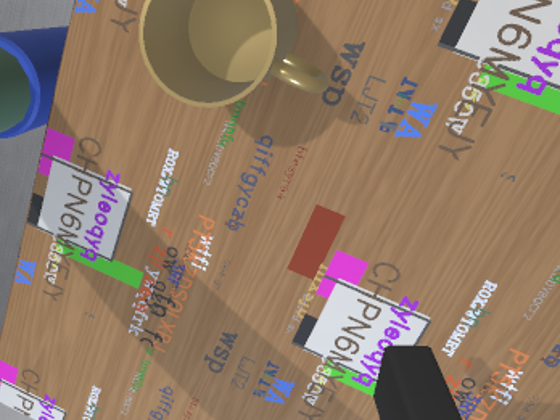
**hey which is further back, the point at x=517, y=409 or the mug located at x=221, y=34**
the point at x=517, y=409

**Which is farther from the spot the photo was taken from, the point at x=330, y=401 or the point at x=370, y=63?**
the point at x=330, y=401

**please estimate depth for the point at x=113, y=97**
approx. 483 mm

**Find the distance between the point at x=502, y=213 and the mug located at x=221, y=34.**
approx. 252 mm

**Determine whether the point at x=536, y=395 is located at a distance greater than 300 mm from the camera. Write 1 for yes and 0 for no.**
1

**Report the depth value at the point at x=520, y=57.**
approx. 435 mm

